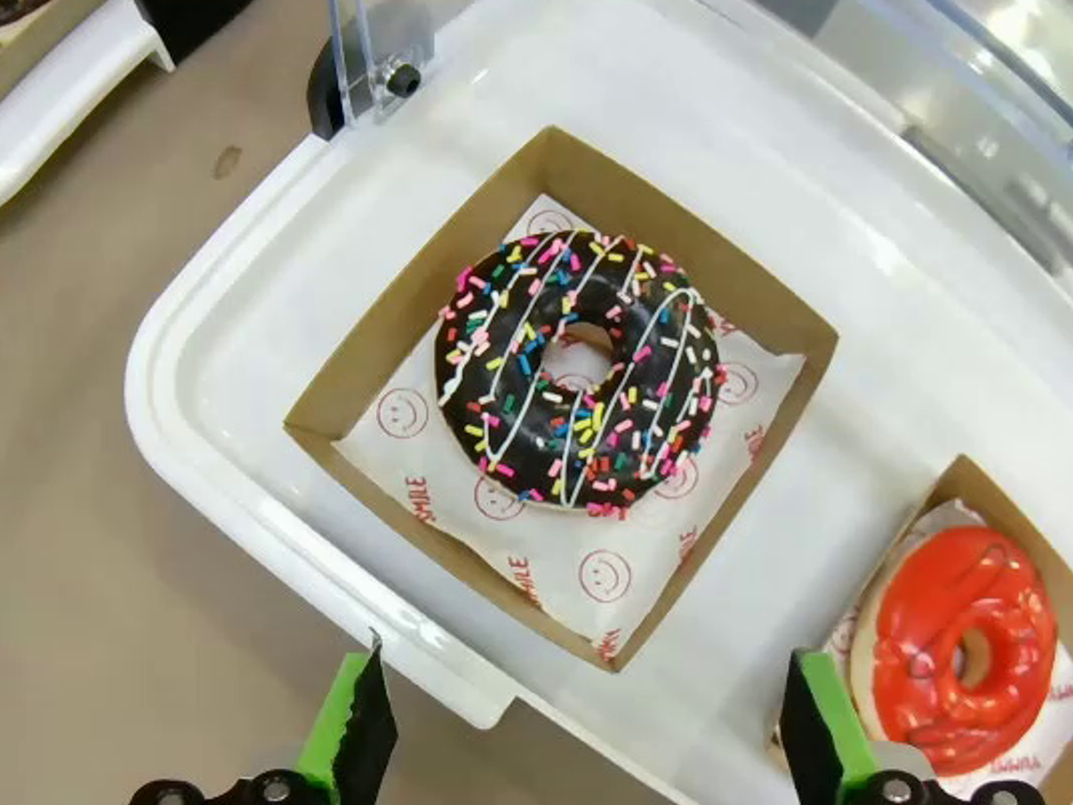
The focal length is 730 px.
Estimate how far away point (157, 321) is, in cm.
21.8
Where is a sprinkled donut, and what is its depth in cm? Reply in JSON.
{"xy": [567, 447], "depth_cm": 21.5}
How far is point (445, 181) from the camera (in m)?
0.26
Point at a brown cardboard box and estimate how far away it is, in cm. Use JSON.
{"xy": [555, 163], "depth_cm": 25.0}
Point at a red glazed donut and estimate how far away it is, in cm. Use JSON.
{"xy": [955, 633], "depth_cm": 22.6}
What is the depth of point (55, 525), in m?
0.23
